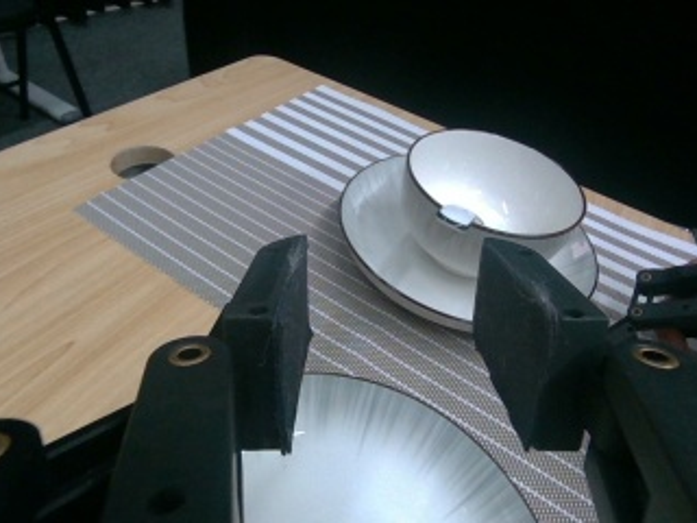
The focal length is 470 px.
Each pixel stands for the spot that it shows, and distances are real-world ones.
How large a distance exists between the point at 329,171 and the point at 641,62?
3.082ft

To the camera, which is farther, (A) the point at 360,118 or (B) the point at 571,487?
(A) the point at 360,118

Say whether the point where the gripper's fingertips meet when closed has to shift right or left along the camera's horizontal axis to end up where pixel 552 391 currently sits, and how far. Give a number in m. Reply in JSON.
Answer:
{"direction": "right", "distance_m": 0.023}

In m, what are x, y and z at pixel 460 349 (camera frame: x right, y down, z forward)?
(0.068, 0.054, 0.288)

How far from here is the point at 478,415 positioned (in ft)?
0.847

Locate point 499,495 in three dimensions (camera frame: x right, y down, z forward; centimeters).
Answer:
(6.2, 9.7, 19.4)

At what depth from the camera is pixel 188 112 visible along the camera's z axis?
44.3 centimetres

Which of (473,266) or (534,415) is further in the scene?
(473,266)

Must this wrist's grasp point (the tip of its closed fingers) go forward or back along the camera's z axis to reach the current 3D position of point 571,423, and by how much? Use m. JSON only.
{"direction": "back", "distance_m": 0.035}

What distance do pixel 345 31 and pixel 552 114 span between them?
25.20 inches

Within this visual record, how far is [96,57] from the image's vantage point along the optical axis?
1789 mm

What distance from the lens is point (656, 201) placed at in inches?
44.29

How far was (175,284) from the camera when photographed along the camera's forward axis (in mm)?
294

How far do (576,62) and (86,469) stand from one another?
125.1 centimetres

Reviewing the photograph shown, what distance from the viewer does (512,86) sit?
118.6cm

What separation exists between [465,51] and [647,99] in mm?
442

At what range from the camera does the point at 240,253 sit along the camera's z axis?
0.319 meters

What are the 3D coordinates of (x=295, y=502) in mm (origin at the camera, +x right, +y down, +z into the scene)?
(-23, 103, 202)

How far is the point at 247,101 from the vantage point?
0.472 metres

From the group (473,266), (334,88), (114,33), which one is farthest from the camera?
(114,33)

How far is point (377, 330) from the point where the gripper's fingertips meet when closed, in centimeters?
18.0

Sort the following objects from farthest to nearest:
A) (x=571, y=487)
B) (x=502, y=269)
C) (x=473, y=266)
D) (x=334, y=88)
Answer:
(x=334, y=88)
(x=473, y=266)
(x=571, y=487)
(x=502, y=269)

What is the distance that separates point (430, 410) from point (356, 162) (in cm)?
26.1

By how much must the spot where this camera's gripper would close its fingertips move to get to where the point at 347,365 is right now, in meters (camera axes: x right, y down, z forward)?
(-0.011, 0.051, 0.155)

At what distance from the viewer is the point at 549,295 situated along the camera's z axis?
0.079m

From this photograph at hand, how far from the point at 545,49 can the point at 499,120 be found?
0.207m

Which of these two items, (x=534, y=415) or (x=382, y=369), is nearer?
(x=534, y=415)
